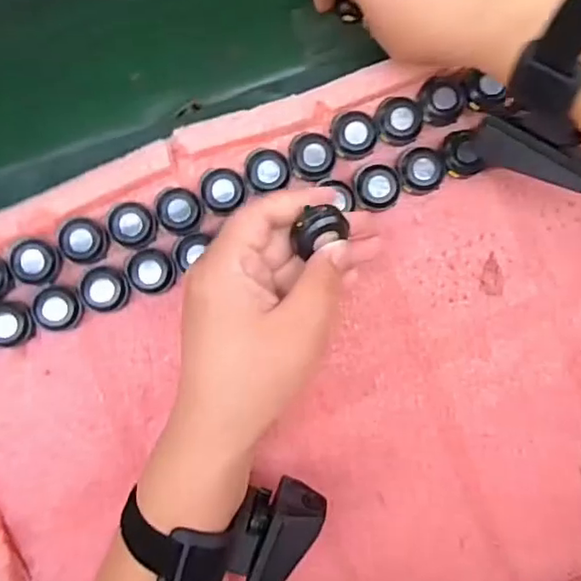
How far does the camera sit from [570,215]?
389 mm

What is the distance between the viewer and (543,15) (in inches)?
10.63

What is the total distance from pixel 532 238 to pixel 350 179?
0.13 m

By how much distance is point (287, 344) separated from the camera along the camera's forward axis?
25.8cm

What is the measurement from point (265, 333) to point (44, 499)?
0.674 feet

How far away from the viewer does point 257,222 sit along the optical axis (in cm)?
26.6

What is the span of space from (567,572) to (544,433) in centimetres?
8.8

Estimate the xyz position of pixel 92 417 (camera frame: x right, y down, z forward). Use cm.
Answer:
(-12.4, 7.9, 36.1)

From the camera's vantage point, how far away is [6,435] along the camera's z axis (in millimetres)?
357

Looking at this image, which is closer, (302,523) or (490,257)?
(302,523)

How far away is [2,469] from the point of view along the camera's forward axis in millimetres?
355

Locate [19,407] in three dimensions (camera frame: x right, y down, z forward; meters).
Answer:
(-0.169, 0.072, 0.358)

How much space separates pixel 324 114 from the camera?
0.37 meters

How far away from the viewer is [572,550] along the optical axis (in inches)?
14.73

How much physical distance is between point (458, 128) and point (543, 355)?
0.16 metres

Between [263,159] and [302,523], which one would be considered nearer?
[302,523]

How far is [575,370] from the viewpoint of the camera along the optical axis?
0.38 metres

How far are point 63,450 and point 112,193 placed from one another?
0.16 meters

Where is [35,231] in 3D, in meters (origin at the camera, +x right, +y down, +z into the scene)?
(-0.159, -0.037, 0.360)

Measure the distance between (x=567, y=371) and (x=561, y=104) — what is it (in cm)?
18.4
